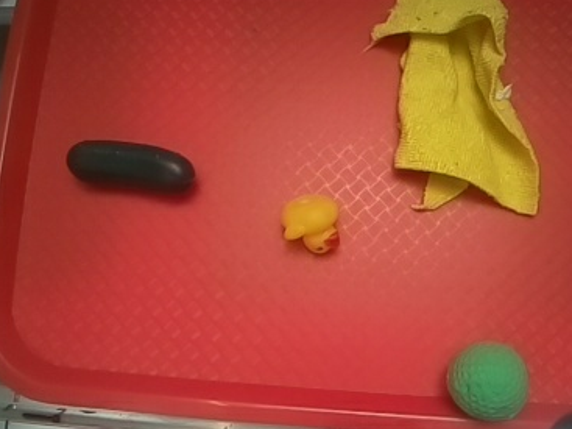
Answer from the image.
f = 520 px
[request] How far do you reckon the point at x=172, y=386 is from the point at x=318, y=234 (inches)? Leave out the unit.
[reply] 4.7
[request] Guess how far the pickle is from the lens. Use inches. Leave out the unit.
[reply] 11.7
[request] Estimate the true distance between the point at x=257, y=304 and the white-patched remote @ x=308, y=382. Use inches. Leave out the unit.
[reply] white-patched remote not visible
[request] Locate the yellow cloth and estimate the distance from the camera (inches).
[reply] x=462, y=92, 12.0 in
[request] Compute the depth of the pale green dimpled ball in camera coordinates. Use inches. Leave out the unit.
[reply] 9.8
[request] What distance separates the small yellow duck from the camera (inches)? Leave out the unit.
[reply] 11.3
